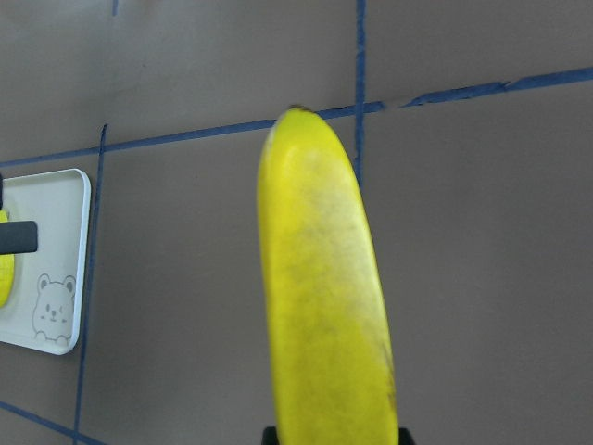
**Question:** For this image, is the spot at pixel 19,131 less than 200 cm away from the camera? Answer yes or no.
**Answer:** Yes

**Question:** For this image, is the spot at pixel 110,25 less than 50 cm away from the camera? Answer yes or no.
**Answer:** No

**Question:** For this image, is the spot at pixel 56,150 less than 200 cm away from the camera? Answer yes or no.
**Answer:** Yes

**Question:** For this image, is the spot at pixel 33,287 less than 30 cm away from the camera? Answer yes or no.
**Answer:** No

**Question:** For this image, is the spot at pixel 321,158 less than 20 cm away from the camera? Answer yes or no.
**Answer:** Yes

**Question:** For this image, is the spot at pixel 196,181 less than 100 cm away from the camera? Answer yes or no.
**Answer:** Yes

